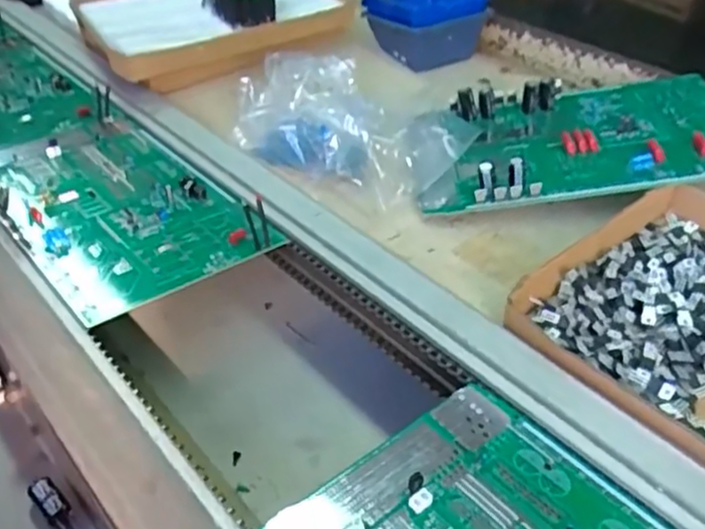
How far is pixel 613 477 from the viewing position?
0.41 meters

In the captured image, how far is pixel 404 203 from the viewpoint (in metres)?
0.64

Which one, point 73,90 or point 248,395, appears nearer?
point 248,395

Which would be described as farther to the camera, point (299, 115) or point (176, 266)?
point (299, 115)

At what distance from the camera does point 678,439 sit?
0.42 meters

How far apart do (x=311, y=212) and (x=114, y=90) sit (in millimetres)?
357

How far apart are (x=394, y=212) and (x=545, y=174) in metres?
0.15

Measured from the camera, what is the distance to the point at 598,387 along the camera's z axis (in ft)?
1.49

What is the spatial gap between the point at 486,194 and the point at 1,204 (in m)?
0.44

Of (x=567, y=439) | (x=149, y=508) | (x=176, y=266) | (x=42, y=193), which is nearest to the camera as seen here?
(x=149, y=508)

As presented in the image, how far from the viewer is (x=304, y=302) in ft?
2.26

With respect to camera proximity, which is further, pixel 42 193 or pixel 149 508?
pixel 42 193

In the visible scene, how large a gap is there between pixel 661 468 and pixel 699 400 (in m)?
0.07

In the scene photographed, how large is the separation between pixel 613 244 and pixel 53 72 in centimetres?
73.9

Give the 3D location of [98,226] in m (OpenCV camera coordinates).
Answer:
(-0.226, -0.034, 0.607)

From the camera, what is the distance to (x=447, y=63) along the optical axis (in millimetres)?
927

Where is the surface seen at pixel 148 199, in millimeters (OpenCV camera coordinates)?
(-192, -61, 643)

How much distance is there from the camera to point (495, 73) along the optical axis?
34.78 inches

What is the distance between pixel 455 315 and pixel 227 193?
26.8cm

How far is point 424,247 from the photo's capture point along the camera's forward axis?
61.1 centimetres

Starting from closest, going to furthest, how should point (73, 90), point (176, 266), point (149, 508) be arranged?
1. point (149, 508)
2. point (176, 266)
3. point (73, 90)

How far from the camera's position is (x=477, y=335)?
1.610 feet

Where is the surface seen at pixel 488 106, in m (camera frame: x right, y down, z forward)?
(0.144, -0.166, 0.726)
